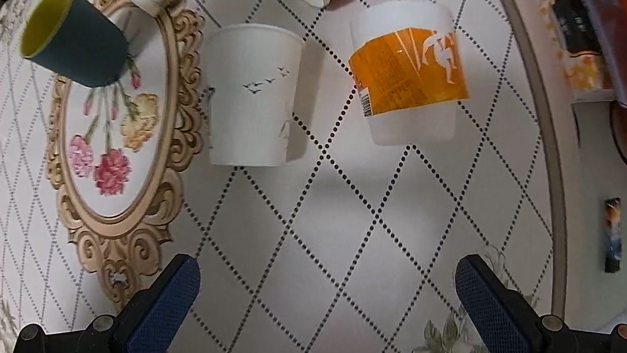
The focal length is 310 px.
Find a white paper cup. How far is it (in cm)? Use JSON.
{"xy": [250, 62], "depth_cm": 23.3}
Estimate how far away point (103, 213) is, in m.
0.308
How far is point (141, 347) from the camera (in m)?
0.061
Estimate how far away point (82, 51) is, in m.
0.237
